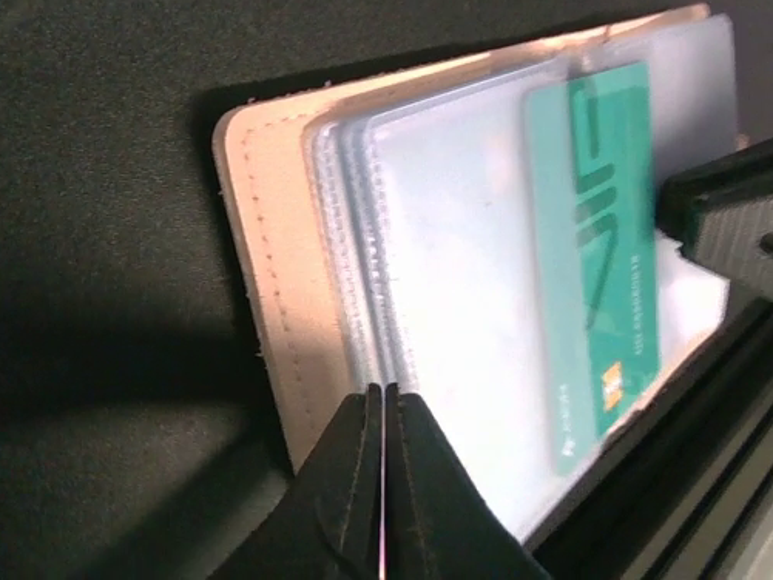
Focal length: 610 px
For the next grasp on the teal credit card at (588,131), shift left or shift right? Going by the photo, right.
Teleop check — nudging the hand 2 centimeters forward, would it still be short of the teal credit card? Yep
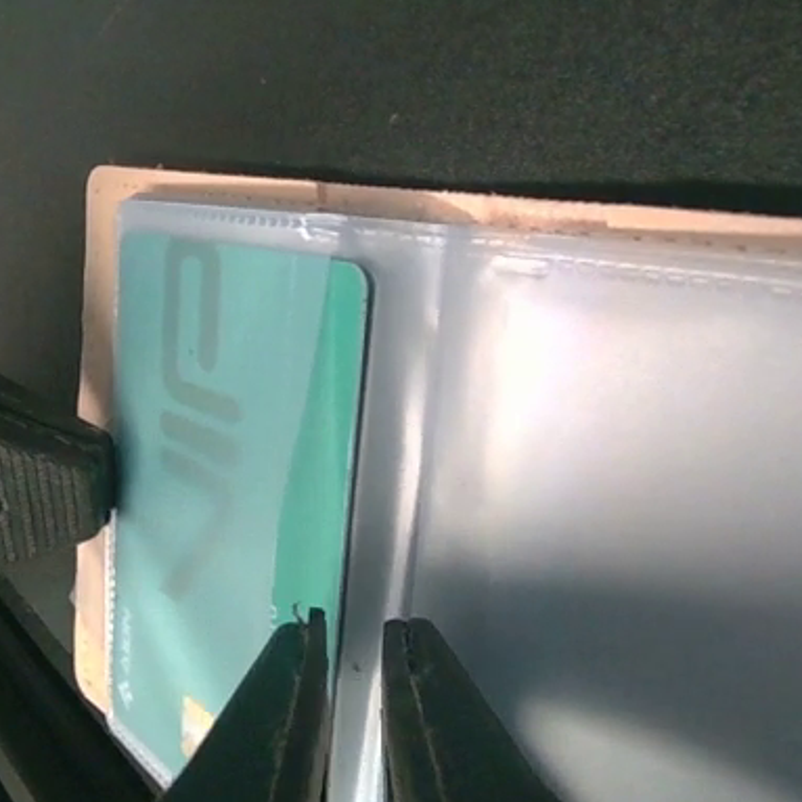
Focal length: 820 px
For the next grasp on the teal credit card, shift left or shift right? Going by the photo, left.
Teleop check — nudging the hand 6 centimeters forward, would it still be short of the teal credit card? Nope
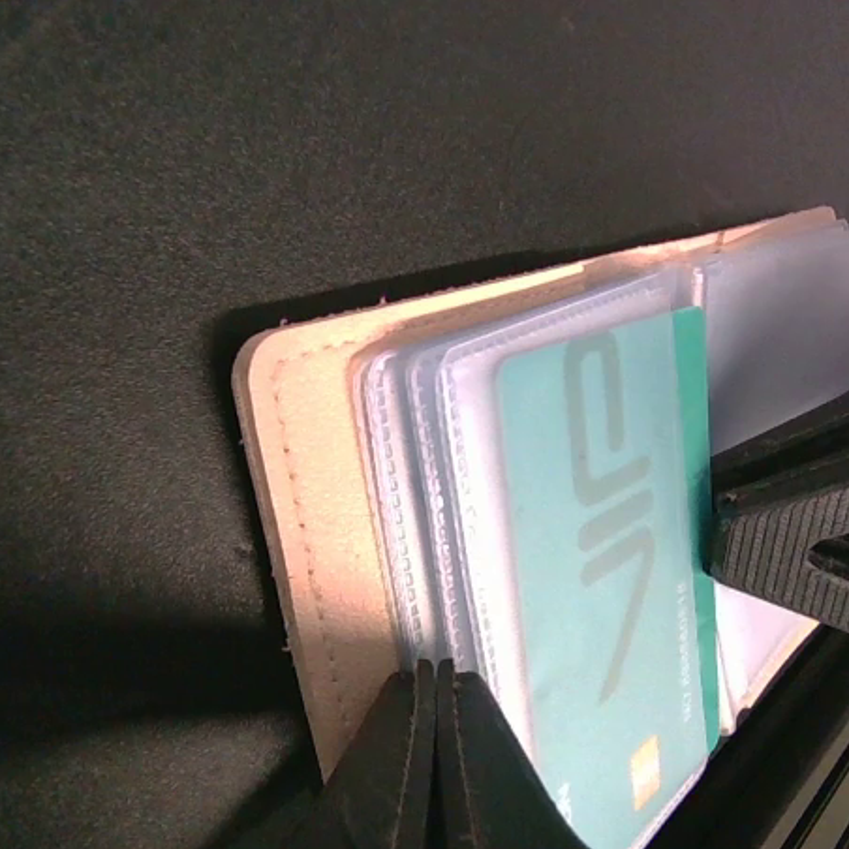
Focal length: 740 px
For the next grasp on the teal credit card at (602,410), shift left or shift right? Going by the photo, right.
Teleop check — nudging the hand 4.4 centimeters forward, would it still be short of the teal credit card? Nope
